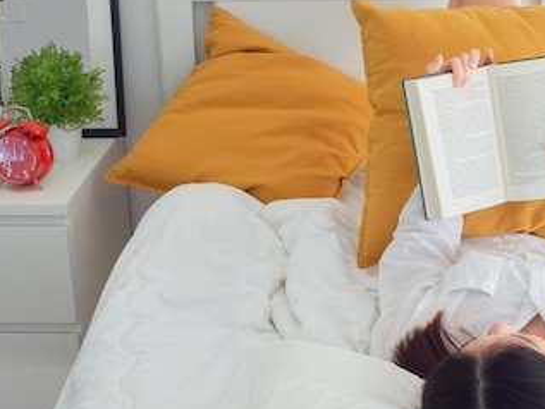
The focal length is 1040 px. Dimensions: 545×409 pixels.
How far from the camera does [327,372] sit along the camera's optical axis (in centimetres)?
114

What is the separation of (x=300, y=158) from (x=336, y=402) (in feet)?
3.21

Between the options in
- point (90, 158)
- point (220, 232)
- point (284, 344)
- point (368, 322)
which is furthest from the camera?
point (90, 158)

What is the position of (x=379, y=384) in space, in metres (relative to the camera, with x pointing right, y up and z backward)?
(0.12, -0.20, -1.16)

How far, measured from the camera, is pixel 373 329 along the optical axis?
1481 mm

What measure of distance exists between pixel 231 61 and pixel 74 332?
0.62 metres

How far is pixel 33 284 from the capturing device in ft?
6.57

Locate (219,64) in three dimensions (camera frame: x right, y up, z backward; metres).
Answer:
(-0.11, 0.28, -2.12)

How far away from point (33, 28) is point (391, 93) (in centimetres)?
88

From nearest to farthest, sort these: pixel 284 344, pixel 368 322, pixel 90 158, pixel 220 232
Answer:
pixel 284 344 → pixel 368 322 → pixel 220 232 → pixel 90 158

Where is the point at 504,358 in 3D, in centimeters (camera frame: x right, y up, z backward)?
(25, -17, -112)

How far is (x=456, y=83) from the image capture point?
1526mm

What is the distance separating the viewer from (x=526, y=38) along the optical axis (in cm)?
171

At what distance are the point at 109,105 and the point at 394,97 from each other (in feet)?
2.61

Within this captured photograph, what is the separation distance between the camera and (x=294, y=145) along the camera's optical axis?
6.62ft

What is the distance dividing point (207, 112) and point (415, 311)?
0.77m

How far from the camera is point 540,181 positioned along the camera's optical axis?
1556 millimetres

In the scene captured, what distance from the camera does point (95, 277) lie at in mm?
2133

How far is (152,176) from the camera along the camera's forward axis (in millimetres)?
2024

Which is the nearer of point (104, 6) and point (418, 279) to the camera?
point (418, 279)

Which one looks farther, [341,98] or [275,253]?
[341,98]

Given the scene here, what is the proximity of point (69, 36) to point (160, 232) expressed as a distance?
2.18 feet

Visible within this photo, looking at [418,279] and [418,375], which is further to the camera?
[418,279]
